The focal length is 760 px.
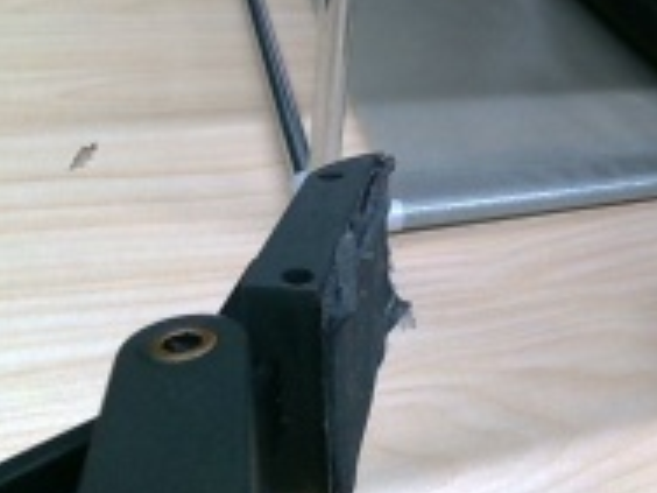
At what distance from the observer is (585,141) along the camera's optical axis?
0.311 metres

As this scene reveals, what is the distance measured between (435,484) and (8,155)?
0.192 m

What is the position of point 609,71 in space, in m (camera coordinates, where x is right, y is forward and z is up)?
(0.139, 0.352, 0.086)

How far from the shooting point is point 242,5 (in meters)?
0.382

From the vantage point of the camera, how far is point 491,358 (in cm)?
23.9

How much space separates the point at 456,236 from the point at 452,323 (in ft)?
0.133

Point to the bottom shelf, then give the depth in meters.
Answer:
(477, 75), 0.341 meters

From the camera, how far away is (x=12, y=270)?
260 mm

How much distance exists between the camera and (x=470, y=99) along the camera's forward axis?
327 mm

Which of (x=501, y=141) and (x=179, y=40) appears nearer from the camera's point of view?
(x=501, y=141)

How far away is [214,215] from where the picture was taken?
0.280 m

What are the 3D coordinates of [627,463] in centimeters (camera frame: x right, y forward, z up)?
(8.7, 21.4, -6.4)

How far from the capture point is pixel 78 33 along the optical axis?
356mm

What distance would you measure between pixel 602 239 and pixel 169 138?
0.564ft

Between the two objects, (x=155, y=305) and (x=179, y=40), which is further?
(x=179, y=40)

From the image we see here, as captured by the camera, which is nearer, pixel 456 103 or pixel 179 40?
pixel 456 103

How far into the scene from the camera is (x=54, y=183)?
0.288 m

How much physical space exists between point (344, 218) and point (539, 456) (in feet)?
0.507
